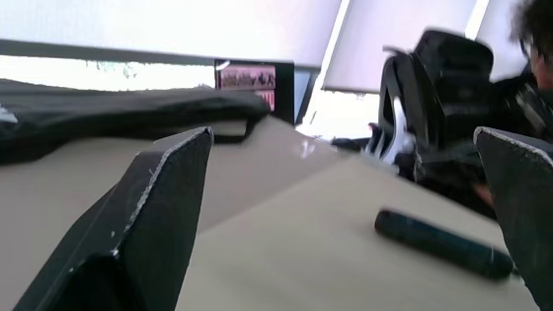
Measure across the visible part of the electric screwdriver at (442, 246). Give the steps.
Physical span ≈ 3.5 cm
Edge pixels: (438, 258), (449, 231)
Span in the image = √((449 − 438)² + (258 − 231)²) = 29 px
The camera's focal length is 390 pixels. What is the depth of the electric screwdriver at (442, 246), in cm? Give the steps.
Distance = focal length × physical span / span in the image = 390 × 3.5 / 29 = 47.1 cm
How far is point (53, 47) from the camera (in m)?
0.71
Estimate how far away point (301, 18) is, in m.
1.20
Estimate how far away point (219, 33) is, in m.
1.01
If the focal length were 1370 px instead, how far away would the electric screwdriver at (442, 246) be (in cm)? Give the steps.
Distance = focal length × physical span / span in the image = 1370 × 3.5 / 29 = 165.3 cm
